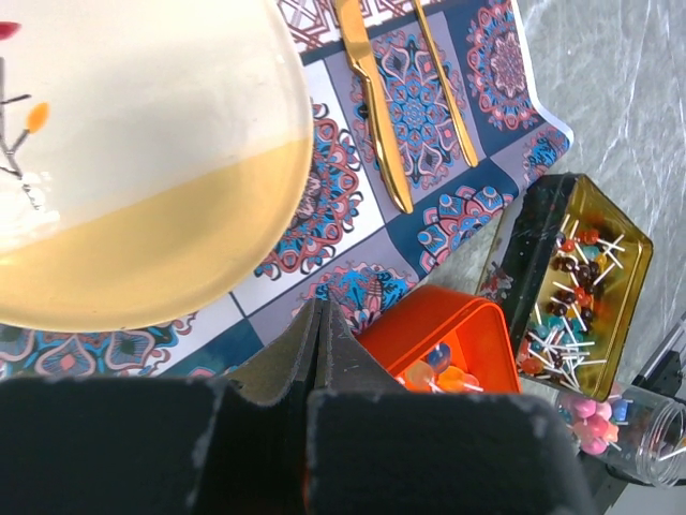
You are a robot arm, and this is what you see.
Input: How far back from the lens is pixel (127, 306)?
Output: 0.208 m
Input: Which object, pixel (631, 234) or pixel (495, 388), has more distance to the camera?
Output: pixel (631, 234)
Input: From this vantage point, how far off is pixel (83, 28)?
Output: 0.184 m
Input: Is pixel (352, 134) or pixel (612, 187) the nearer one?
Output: pixel (352, 134)
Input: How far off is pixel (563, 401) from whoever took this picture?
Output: 0.455 m
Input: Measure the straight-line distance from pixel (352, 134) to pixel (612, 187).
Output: 0.353 m
